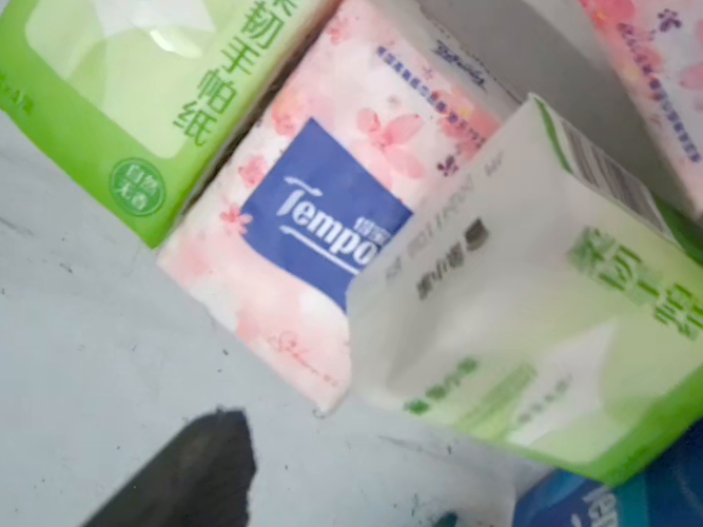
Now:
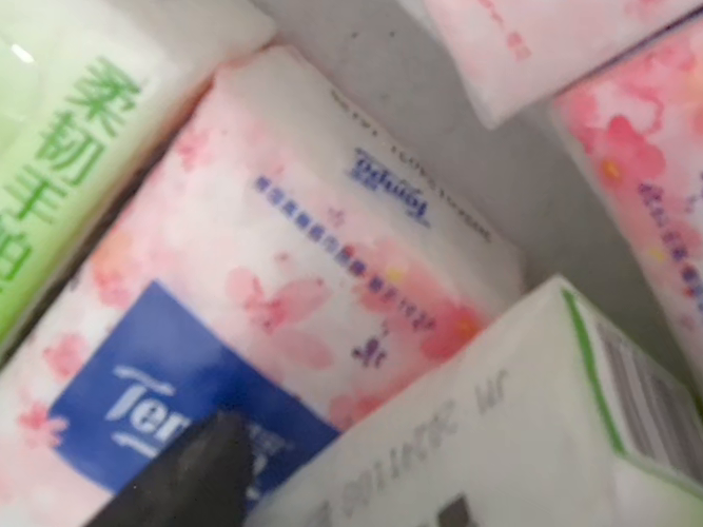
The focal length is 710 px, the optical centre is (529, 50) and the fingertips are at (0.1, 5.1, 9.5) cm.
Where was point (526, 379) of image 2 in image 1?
[513, 149]
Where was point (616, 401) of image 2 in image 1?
[570, 153]
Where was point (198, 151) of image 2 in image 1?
[341, 31]
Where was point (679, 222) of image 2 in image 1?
[645, 48]
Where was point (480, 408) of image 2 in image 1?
[487, 173]
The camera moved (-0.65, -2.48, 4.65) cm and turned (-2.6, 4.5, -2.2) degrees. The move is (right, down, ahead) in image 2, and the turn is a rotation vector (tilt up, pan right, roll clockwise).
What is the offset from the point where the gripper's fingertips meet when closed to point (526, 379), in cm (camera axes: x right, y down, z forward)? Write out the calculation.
Same point in image 1: (513, 149)
Lens distortion: small
Corrected for the turn = (513, 149) rotated by (2.6, -4.5, 2.2) degrees = (454, 115)
Shift in y = 115 - 379 = -264 px
Pixels from centre = 115 - 50 = 65 px
Depth = (focal length * move down - pixels from centre * move ahead) / shift = (710 * (-2.48) - 65 * 4.65) / (-264) = (-1760.8 - 302.25) / (-264) = -2063.05 / (-264) = 7.8 cm
Right of the camera: about 0.0 cm
Down from the camera: about 3.4 cm
Offset = (right, down, depth) - fingertips = (0.0, 3.4, 7.8) - (0.1, 5.1, 9.5) = (-0.1, -1.7, -1.7) cm
Between the fingers? no
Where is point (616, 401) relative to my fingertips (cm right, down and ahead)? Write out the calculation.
Same point in image 1: (570, 153)
Lens distortion: small
Corrected for the turn = (570, 153) rotated by (2.6, -4.5, 2.2) degrees = (511, 121)
Shift in y = 121 - 401 = -280 px
Pixels from centre = 121 - 50 = 71 px
Depth = (focal length * move down - pixels from centre * move ahead) / shift = (710 * (-2.48) - 71 * 4.65) / (-280) = (-1760.8 - 330.15) / (-280) = -2090.95 / (-280) = 7.5 cm
Right of the camera: about 0.9 cm
Down from the camera: about 3.4 cm
Offset = (right, down, depth) - fingertips = (0.9, 3.4, 7.5) - (0.1, 5.1, 9.5) = (0.8, -1.7, -2.0) cm
Between the fingers? no
